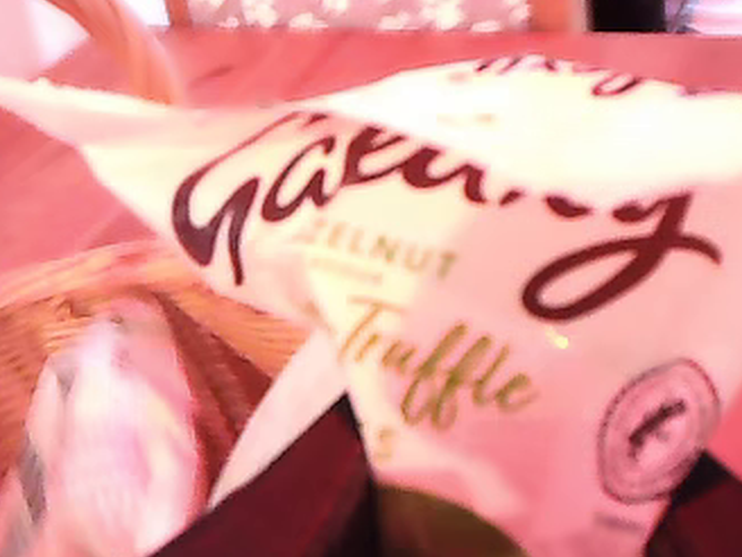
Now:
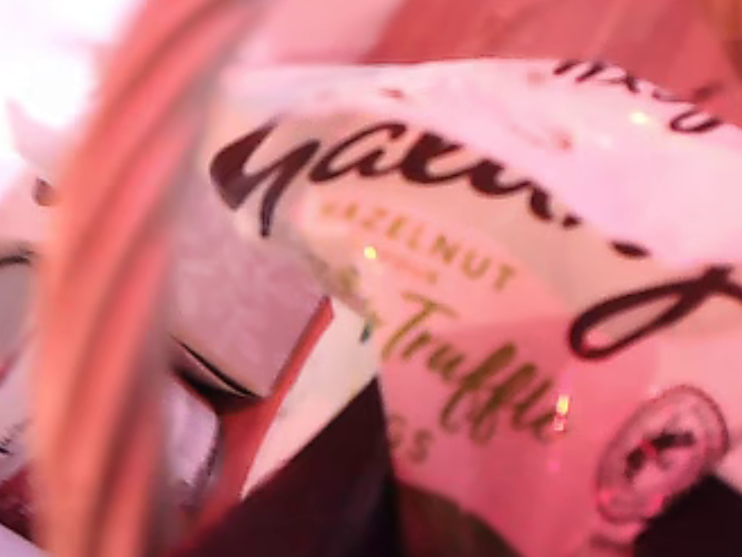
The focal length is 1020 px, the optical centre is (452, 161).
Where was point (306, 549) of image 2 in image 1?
on the gripper
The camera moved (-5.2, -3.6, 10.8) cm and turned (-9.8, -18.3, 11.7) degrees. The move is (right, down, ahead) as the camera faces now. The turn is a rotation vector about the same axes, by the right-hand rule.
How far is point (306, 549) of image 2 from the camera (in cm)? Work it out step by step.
In image 1: it moves with the camera, so can't triangulate
Depth ≈ 8.3 cm
